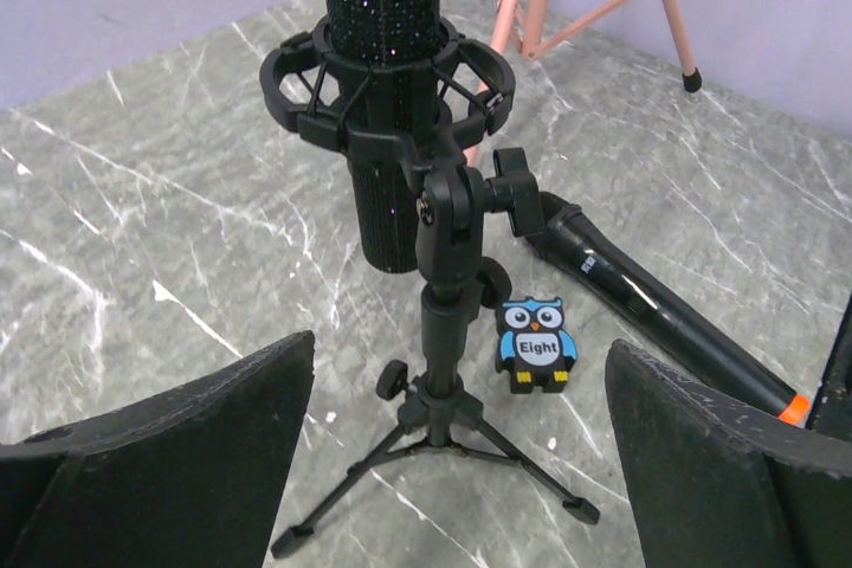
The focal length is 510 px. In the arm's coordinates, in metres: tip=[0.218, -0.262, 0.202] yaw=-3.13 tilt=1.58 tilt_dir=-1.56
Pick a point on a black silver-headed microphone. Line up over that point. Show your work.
Black silver-headed microphone: pixel (569, 245)
Spot straight below the gripper: (437, 526)
Offset right in the picture ≈ 0.087 m
Offset up in the picture ≈ 0.192 m
Picture right, in the arm's axes = (cos(yaw), sin(yaw)) = (cos(-3.13), sin(-3.13)) = (-1.000, -0.012)
Picture up, in the arm's axes = (-sin(yaw), cos(yaw)) = (0.012, -1.000)
Move = offset right * picture right + offset up * picture up = 0.087 * (-1.000, -0.012) + 0.192 * (0.012, -1.000) = (-0.085, -0.193) m
Goal = tip + move = (0.218, -0.262) + (-0.085, -0.193) = (0.133, -0.455) m
Distance to move = sqrt((-0.085)^2 + (-0.193)^2) = 0.211 m
Already lined up (within 0.02 m)? 0.211 >= 0.02, so no
